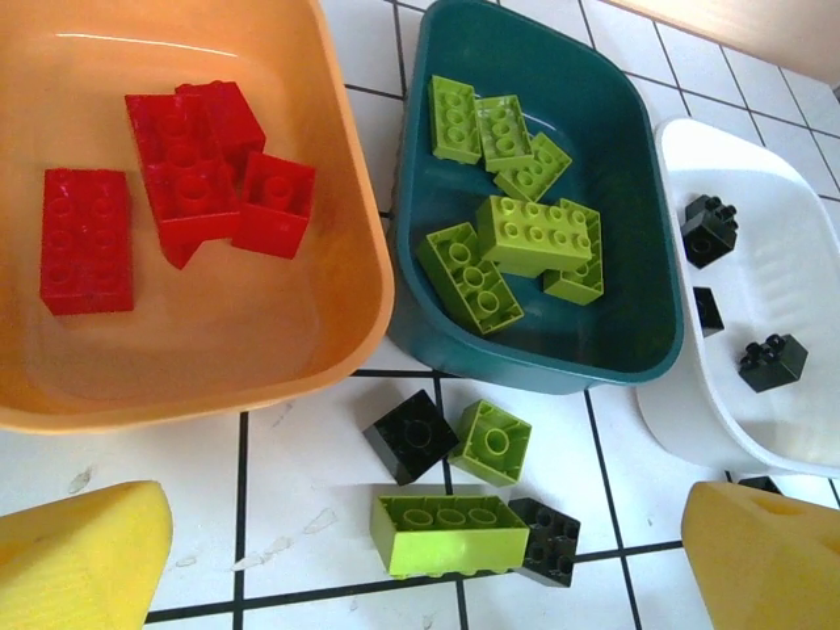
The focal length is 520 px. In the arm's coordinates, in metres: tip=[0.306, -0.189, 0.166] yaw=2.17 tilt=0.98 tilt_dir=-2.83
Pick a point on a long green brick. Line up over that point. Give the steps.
Long green brick: pixel (436, 537)
Going straight down, the gripper lands at: (279, 546)
Offset right in the image: about 0.058 m
Offset up in the image: about 0.004 m
Image right, in the arm's axes = (cos(yaw), sin(yaw)) = (cos(2.17), sin(2.17)) = (-0.564, 0.826)
Image up, in the arm's axes = (-sin(yaw), cos(yaw)) = (-0.826, -0.564)
Move = offset right * image right + offset up * image up = 0.058 * (-0.564, 0.826) + 0.004 * (-0.826, -0.564) = (-0.036, 0.046) m
New position = tip + move = (0.306, -0.189) + (-0.036, 0.046) = (0.270, -0.143) m
Distance to move = sqrt((-0.036)^2 + 0.046^2) = 0.058 m
Lined up already (within 0.02 m)? 0.058 >= 0.02, so no
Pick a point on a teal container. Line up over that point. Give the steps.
Teal container: pixel (565, 348)
Going straight down, the gripper lands at: (279, 546)
Offset right in the image: about 0.158 m
Offset up in the image: about 0.116 m
Image right, in the arm's axes = (cos(yaw), sin(yaw)) = (cos(2.17), sin(2.17)) = (-0.564, 0.826)
Image up, in the arm's axes = (-sin(yaw), cos(yaw)) = (-0.826, -0.564)
Move = offset right * image right + offset up * image up = 0.158 * (-0.564, 0.826) + 0.116 * (-0.826, -0.564) = (-0.185, 0.065) m
New position = tip + move = (0.306, -0.189) + (-0.185, 0.065) = (0.121, -0.124) m
Distance to move = sqrt((-0.185)^2 + 0.065^2) = 0.196 m
Lined up already (within 0.02 m)? 0.196 >= 0.02, so no
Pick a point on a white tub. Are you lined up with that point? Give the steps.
White tub: pixel (777, 285)
Going straight down, the gripper lands at: (279, 546)
Offset right in the image: about 0.352 m
Offset up in the image: about 0.192 m
Image right, in the arm's axes = (cos(yaw), sin(yaw)) = (cos(2.17), sin(2.17)) = (-0.564, 0.826)
Image up, in the arm's axes = (-sin(yaw), cos(yaw)) = (-0.826, -0.564)
Move = offset right * image right + offset up * image up = 0.352 * (-0.564, 0.826) + 0.192 * (-0.826, -0.564) = (-0.357, 0.182) m
New position = tip + move = (0.306, -0.189) + (-0.357, 0.182) = (-0.051, -0.007) m
Distance to move = sqrt((-0.357)^2 + 0.182^2) = 0.401 m
Lined up (within 0.02 m)? 0.401 >= 0.02, so no
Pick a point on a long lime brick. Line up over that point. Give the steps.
Long lime brick: pixel (529, 236)
Going straight down, the gripper lands at: (279, 546)
Offset right in the image: about 0.107 m
Offset up in the image: about 0.156 m
Image right, in the arm's axes = (cos(yaw), sin(yaw)) = (cos(2.17), sin(2.17)) = (-0.564, 0.826)
Image up, in the arm's axes = (-sin(yaw), cos(yaw)) = (-0.826, -0.564)
Move = offset right * image right + offset up * image up = 0.107 * (-0.564, 0.826) + 0.156 * (-0.826, -0.564) = (-0.189, 0.000) m
New position = tip + move = (0.306, -0.189) + (-0.189, 0.000) = (0.117, -0.189) m
Distance to move = sqrt((-0.189)^2 + 0.000^2) = 0.189 m
Lined up already (within 0.02 m)? 0.189 >= 0.02, so no
